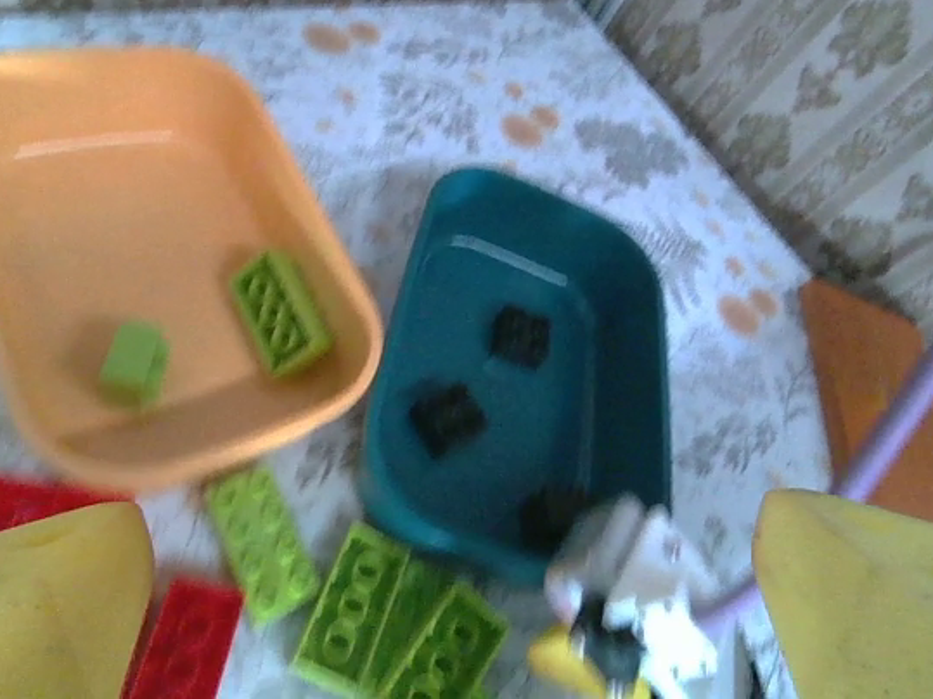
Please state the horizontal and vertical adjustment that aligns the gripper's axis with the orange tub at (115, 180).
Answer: 19.5 cm to the left, then 4.6 cm down
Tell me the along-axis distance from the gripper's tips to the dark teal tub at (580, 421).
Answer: approximately 27.9 cm
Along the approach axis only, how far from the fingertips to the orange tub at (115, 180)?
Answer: approximately 31.4 cm
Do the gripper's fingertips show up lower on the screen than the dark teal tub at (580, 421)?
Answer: yes
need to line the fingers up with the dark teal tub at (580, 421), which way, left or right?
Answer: right
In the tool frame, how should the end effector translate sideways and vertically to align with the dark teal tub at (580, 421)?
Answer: 8.7 cm to the right, then 19.3 cm down
